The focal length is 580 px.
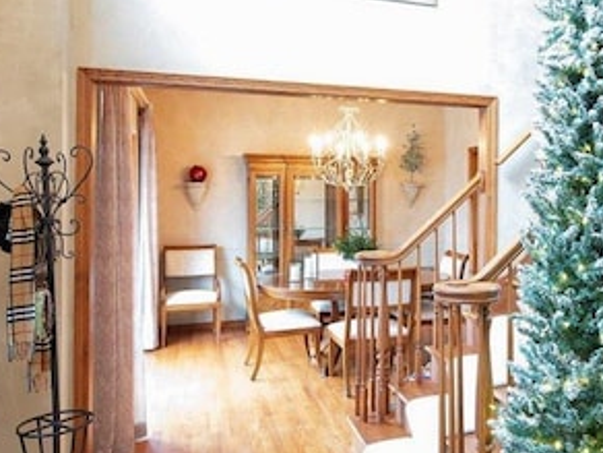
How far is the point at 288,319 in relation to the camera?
17.3 ft

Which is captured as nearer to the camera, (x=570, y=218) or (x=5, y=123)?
(x=570, y=218)

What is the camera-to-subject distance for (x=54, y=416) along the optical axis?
2721 millimetres

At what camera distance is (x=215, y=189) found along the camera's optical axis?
7397 millimetres

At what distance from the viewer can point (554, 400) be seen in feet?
5.61

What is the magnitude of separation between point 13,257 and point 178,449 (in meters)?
1.72

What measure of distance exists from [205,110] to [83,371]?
15.4 ft

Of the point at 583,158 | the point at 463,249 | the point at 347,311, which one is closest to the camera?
the point at 583,158

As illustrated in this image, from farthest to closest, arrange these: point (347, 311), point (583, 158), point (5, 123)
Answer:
point (347, 311)
point (5, 123)
point (583, 158)

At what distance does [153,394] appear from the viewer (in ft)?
16.4

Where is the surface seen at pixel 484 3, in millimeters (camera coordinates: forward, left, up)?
(3354, -1116, 1358)

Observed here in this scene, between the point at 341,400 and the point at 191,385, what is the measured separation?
4.52ft

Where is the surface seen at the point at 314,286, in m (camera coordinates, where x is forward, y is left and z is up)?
(5.18, -0.16, -0.52)

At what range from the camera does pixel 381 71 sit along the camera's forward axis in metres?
3.26

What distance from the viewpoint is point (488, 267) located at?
2.37 meters

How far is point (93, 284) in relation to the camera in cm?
350

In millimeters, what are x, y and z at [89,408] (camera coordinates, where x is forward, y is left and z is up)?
(3242, 1012, -916)

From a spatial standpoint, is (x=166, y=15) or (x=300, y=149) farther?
(x=300, y=149)

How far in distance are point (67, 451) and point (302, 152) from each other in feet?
16.0

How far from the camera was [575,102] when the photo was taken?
5.64 feet

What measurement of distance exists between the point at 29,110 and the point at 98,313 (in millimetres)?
1156

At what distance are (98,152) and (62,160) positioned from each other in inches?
17.5

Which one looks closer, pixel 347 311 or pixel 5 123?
pixel 5 123
